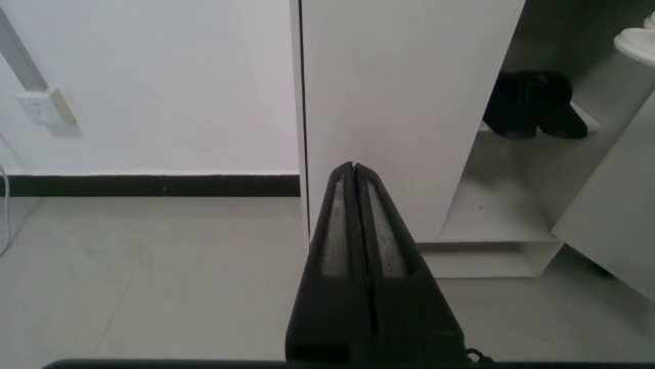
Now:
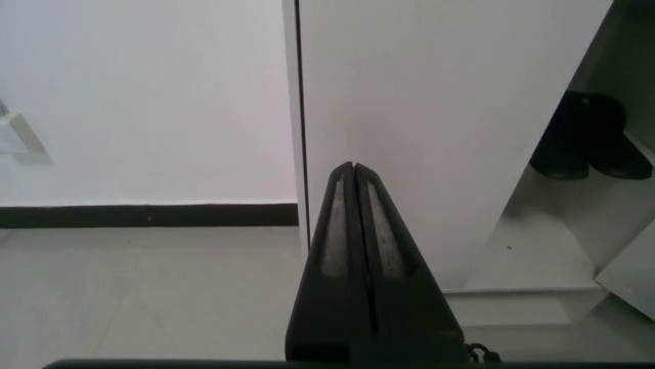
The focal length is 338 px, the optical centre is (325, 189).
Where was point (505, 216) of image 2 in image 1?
[478, 183]
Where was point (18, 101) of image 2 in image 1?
[55, 77]
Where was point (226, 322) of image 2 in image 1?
[235, 273]
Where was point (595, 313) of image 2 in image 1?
[553, 264]
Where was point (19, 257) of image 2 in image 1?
[50, 221]
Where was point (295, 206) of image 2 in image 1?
[297, 178]
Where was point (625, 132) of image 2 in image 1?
[571, 103]
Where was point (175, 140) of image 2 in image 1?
[191, 115]
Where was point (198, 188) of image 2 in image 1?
[209, 159]
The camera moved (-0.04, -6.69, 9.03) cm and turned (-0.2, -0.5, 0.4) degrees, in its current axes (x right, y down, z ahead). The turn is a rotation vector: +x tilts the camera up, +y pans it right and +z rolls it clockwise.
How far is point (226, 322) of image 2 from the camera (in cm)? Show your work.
Match in image 1: (235, 273)
Lens distortion: small
Without the rotation = (235, 273) rotated by (0.2, 0.5, -0.4) degrees = (239, 272)
Parallax in y = 272 - 322 = -50 px
Pixels from centre = 272 - 189 = 83 px
Depth = (focal length · move down - pixels from centre · move ahead) / parallax = (338 · (-6.69) - 83 · 9.03) / (-50) = (-2261.22 - 749.49) / (-50) = -3010.71 / (-50) = 60.2 cm
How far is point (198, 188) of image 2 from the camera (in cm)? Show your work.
Match in image 1: (209, 159)
Lens distortion: small
Without the rotation = (209, 159) rotated by (0.2, 0.5, -0.4) degrees = (212, 159)
Parallax in y = 159 - 188 = -29 px
Pixels from centre = 159 - 189 = -30 px
Depth = (focal length · move down - pixels from centre · move ahead) / parallax = (338 · (-6.69) - (-30) · 9.03) / (-29) = (-2261.22 - (-270.9)) / (-29) = -1990.32 / (-29) = 68.6 cm
